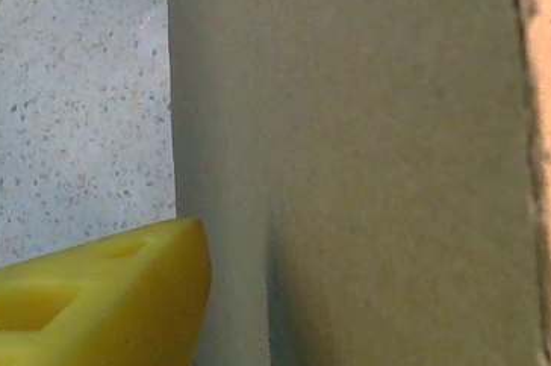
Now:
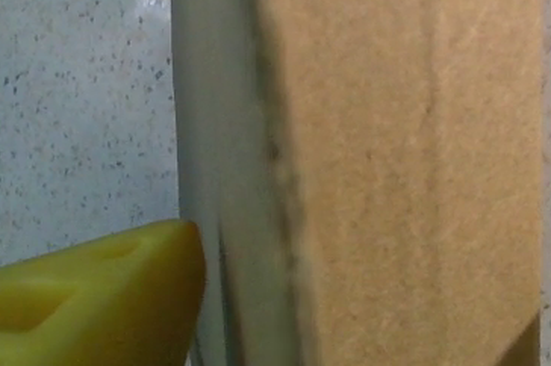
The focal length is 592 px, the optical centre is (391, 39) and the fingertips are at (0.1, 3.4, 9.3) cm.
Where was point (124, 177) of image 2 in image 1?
[131, 207]
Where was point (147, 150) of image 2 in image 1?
[156, 180]
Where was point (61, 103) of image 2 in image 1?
[69, 131]
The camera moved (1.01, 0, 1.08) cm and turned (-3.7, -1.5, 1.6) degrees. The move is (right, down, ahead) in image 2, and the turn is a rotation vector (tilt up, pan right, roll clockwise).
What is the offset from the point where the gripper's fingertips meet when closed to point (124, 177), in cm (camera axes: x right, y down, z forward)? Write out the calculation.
Match in image 1: (131, 207)
Lens distortion: small
With the camera's turn undone = (131, 207) rotated by (3.7, 1.5, -1.6) degrees = (157, 172)
Disparity in x = 157 - 124 = 33 px
Pixels from centre = 157 - 391 = -234 px
Depth = (focal length * move right - pixels from centre * move ahead) / disparity = (592 * 1.01 - (-234) * 1.08) / 33 = (597.92 - (-252.72)) / 33 = 850.64 / 33 = 25.8 cm
Right of the camera ~ -11.8 cm
Down from the camera ~ 6.1 cm
From the fingertips = (right, down, depth) - fingertips = (-11.8, 6.1, 25.8) - (0.1, 3.4, 9.3) = (-11.9, 2.7, 16.5) cm
Between the fingers? no
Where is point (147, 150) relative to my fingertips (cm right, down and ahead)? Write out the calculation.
Match in image 1: (156, 180)
Lens distortion: small
With the camera's turn undone = (156, 180) rotated by (3.7, 1.5, -1.6) degrees = (180, 145)
Disparity in x = 180 - 147 = 33 px
Pixels from centre = 180 - 391 = -211 px
Depth = (focal length * move right - pixels from centre * move ahead) / disparity = (592 * 1.01 - (-211) * 1.08) / 33 = (597.92 - (-227.88)) / 33 = 825.8 / 33 = 25.0 cm
Right of the camera = (x - centre x) * depth / focal length = (147 - 391) * 25.0 / 592 = -10.3 cm
Down from the camera = (y - centre y) * depth / focal length = (150 - 39) * 25.0 / 592 = 4.7 cm
From the fingertips = (right, down, depth) - fingertips = (-10.3, 4.7, 25.0) - (0.1, 3.4, 9.3) = (-10.4, 1.3, 15.7) cm
Between the fingers? no
